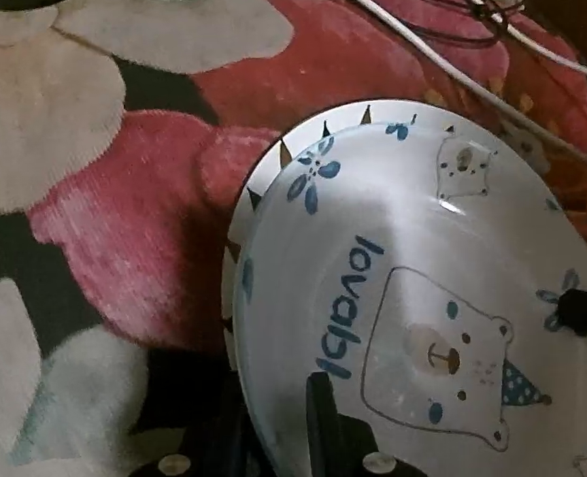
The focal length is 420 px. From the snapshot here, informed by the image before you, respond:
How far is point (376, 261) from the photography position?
0.156 metres

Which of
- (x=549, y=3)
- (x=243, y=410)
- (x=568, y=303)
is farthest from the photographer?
(x=549, y=3)

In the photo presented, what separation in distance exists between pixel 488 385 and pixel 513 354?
0.069 feet

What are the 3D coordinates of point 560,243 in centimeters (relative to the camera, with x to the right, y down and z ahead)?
(13.0, 0.0, 17.4)

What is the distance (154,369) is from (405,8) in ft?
1.005

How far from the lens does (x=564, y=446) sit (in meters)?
0.137

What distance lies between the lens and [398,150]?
0.537 feet

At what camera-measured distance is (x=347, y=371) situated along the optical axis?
0.136 metres

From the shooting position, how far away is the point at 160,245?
0.558 feet

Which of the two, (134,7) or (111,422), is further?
(134,7)

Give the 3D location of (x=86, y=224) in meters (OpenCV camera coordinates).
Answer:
(-0.089, -0.008, 0.165)

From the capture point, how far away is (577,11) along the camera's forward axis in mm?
345

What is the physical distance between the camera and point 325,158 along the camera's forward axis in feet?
0.501

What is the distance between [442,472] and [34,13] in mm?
328

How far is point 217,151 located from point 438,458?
0.536 feet

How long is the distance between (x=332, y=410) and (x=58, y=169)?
159mm

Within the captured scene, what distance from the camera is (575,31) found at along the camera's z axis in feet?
1.179

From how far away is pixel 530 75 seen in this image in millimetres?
307

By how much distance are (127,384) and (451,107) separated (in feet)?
0.798

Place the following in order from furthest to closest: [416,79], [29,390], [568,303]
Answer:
[416,79] → [568,303] → [29,390]

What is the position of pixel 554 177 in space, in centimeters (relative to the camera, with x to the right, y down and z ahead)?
(18.9, -4.9, 26.1)

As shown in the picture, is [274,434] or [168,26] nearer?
[274,434]

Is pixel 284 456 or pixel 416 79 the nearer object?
pixel 284 456
